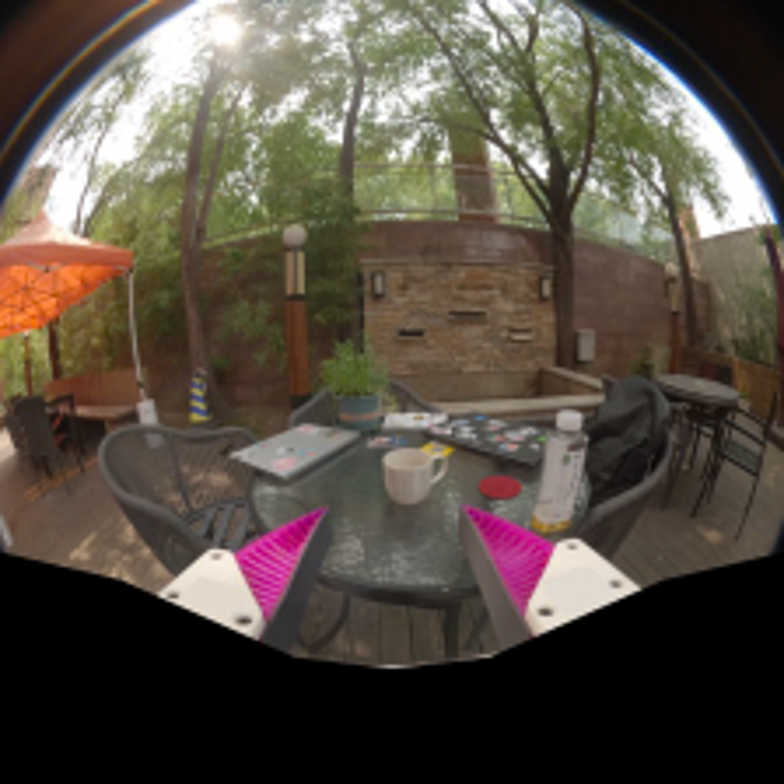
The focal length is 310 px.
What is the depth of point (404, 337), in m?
3.557
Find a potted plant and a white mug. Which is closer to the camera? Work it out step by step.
Potted plant: at (358, 379), depth ≈ 90.9 cm
White mug: at (411, 477), depth ≈ 51.0 cm
Comparison: 51.0 < 90.9
Answer: white mug
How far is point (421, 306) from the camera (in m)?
3.490
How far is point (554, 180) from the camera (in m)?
2.963
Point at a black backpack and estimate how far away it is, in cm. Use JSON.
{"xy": [631, 428], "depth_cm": 63.3}
